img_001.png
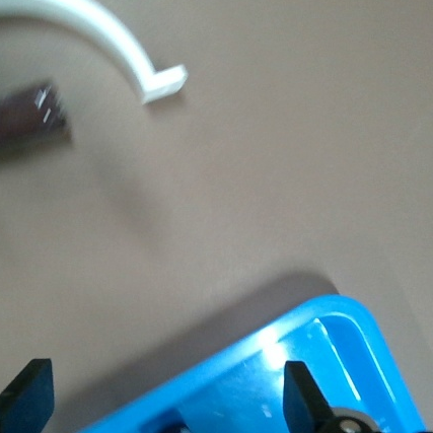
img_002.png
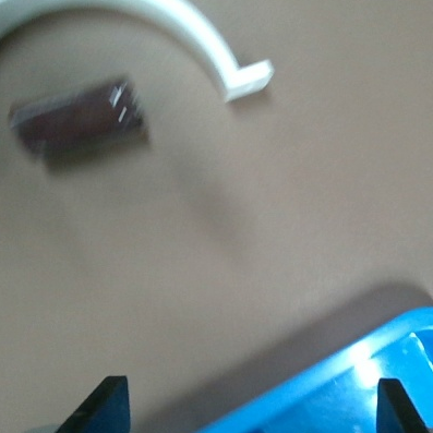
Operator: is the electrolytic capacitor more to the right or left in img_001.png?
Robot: Left
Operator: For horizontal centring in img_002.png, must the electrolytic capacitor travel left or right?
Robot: Right
